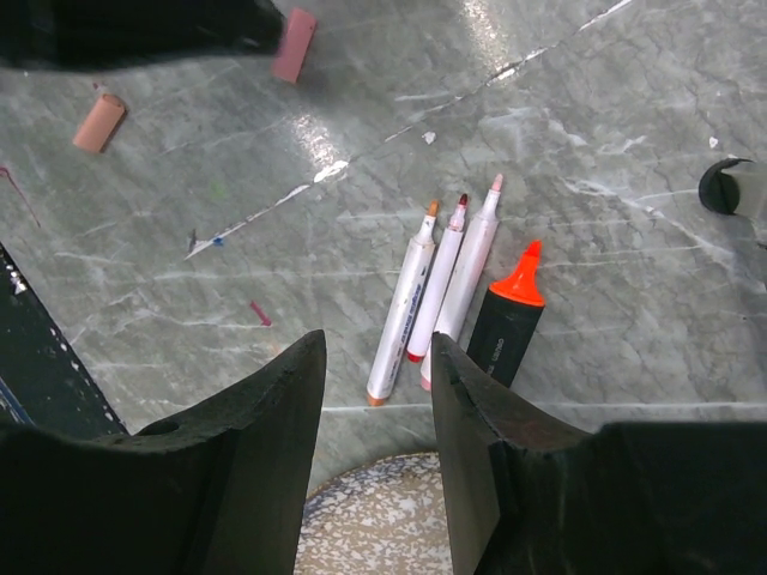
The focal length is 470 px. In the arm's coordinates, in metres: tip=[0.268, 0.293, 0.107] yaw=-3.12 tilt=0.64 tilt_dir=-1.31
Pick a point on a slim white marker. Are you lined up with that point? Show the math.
Slim white marker: at (411, 282)
Going straight down, the gripper lands at: (414, 280)
Gap right in the image ≈ -0.002 m
Gap up in the image ≈ -0.001 m
Image right, in the arm's axes = (cos(yaw), sin(yaw)) = (cos(-3.12), sin(-3.12)) = (-1.000, -0.022)
Image up, in the arm's axes = (-sin(yaw), cos(yaw)) = (0.022, -1.000)
Move = gap right × image right + gap up × image up = -0.002 × (-1.000, -0.022) + (-0.001) × (0.022, -1.000) = (0.002, 0.001) m
Goal = tip + move = (0.268, 0.293) + (0.002, 0.001) = (0.270, 0.294) m
Length of the move = √(0.002² + 0.001²) = 0.002 m
Lined up (within 0.02 m)? 0.002 < 0.02, so yes
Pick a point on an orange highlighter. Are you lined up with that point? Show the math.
Orange highlighter: at (512, 304)
Going straight down, the gripper lands at: (414, 280)
Gap right in the image ≈ 0.046 m
Gap up in the image ≈ -0.009 m
Image right, in the arm's axes = (cos(yaw), sin(yaw)) = (cos(-3.12), sin(-3.12)) = (-1.000, -0.022)
Image up, in the arm's axes = (-sin(yaw), cos(yaw)) = (0.022, -1.000)
Move = gap right × image right + gap up × image up = 0.046 × (-1.000, -0.022) + (-0.009) × (0.022, -1.000) = (-0.046, 0.008) m
Goal = tip + move = (0.268, 0.293) + (-0.046, 0.008) = (0.222, 0.301) m
Length of the move = √((-0.046)² + 0.008²) = 0.047 m
Lined up (within 0.02 m)? 0.047 ≥ 0.02, so no
